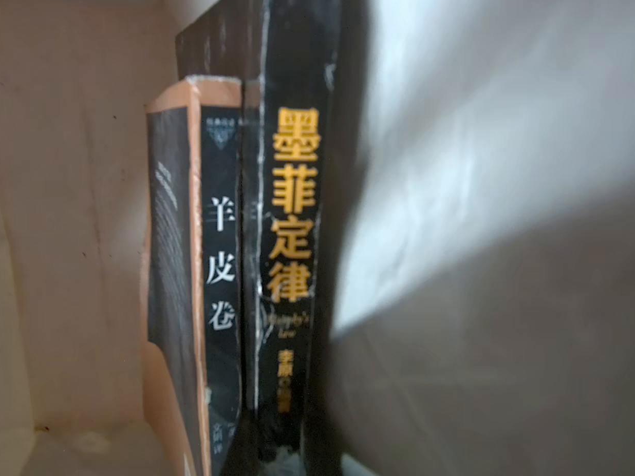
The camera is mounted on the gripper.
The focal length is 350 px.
Q1. The brown-and-black book at <210, 255>: more than 4cm from the lens or not? Return a boolean.
A1. true

Q2. If I'm looking through this camera, how far away is the black book at <290, 201>, in centimeters? Leave out the unit.
A2. 7.0

Q3. Estimate the camera's range to the surface at <359, 322>. In centimeters, please. Leave out the unit.
A3. 7.9

